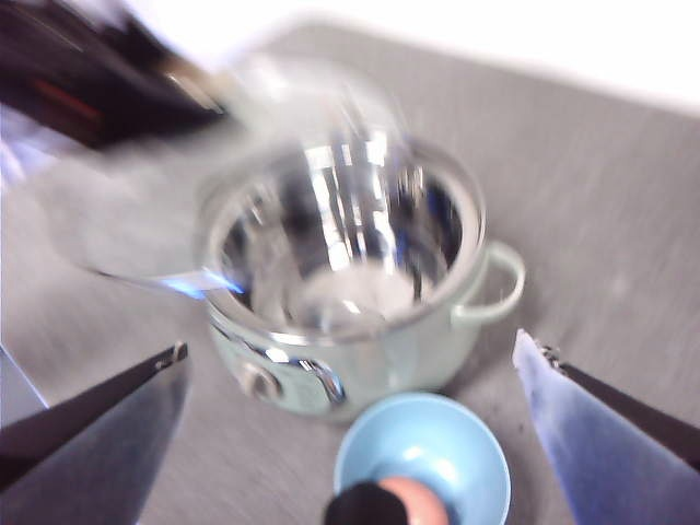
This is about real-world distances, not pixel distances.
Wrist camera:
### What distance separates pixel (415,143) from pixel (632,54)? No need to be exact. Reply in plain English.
The distance is about 436 millimetres.

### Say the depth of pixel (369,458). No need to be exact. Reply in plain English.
It's roughly 376 millimetres from the lens.

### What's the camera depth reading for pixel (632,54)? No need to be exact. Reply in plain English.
Roughly 674 millimetres from the viewpoint.

